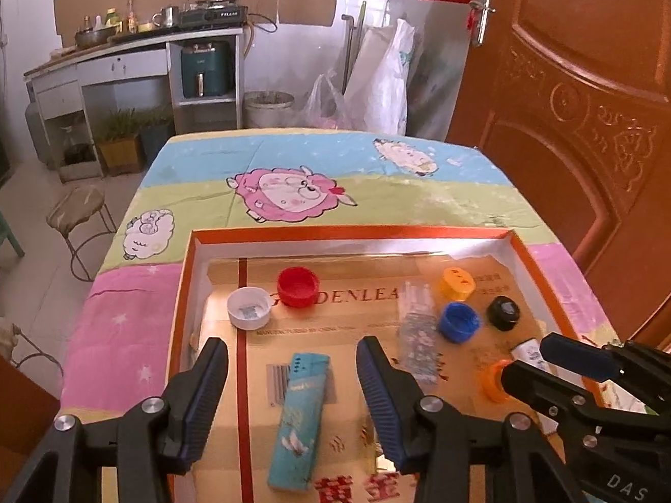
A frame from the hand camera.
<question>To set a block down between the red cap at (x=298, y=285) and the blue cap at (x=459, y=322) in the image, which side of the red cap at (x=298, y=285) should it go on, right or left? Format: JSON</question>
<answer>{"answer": "right"}</answer>
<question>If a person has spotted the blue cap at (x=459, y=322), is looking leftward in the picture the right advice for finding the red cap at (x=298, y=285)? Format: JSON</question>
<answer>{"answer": "yes"}</answer>
